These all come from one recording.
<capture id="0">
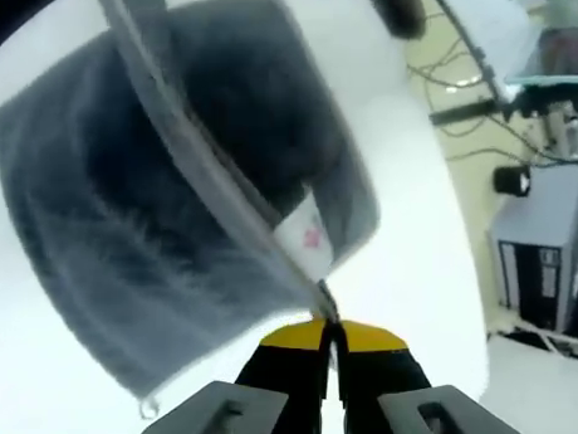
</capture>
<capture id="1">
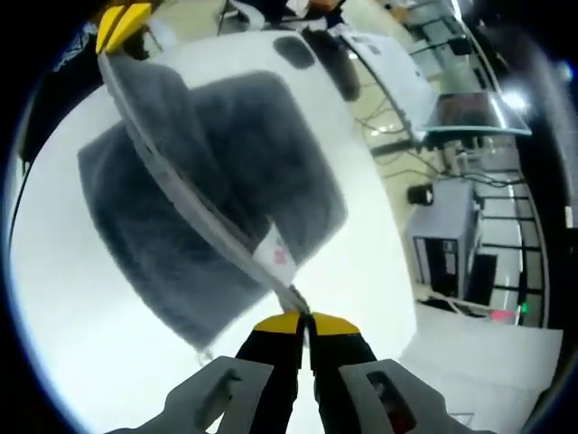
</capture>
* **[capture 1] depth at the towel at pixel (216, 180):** 23 centimeters
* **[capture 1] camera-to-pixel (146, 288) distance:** 18 centimeters
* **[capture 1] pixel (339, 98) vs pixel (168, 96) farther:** Pixel (339, 98)
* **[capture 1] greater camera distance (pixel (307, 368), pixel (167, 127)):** Pixel (307, 368)
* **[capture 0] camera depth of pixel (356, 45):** 28 centimeters
